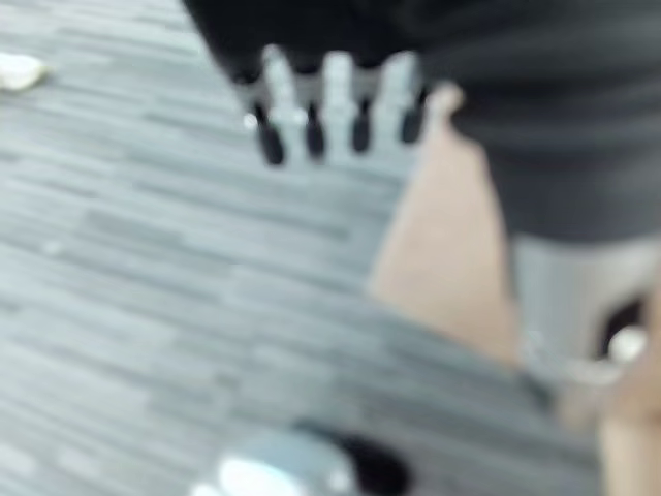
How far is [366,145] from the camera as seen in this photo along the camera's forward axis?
0.468 ft

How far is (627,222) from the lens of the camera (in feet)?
0.40

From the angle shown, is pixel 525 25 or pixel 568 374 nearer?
pixel 525 25

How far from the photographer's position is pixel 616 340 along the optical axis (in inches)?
6.43

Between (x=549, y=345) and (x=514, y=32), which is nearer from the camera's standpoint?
(x=514, y=32)

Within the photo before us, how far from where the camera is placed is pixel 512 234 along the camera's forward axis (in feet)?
0.48

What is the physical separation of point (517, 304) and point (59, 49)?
4.135 ft

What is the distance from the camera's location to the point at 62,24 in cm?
91.0

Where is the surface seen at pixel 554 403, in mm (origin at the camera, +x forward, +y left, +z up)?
(207, -139, -87)

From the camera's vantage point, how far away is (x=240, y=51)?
0.290ft

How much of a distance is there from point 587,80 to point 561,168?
3.2cm

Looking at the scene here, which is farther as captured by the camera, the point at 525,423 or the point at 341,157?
the point at 341,157

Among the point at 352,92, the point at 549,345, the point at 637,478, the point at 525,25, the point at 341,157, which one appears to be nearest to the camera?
the point at 525,25

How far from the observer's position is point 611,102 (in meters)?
0.09

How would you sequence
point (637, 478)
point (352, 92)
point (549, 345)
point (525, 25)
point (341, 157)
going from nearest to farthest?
point (525, 25), point (352, 92), point (549, 345), point (637, 478), point (341, 157)

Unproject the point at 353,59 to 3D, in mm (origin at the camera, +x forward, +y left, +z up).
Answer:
(117, -6, 75)

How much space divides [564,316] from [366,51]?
0.15 metres

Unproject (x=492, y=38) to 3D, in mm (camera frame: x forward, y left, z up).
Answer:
(88, -42, 62)

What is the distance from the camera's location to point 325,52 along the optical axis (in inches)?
4.06

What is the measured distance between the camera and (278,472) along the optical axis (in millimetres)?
277

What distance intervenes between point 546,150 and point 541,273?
0.215ft

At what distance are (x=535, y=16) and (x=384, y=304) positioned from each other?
49.0 centimetres

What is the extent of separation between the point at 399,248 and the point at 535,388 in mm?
206
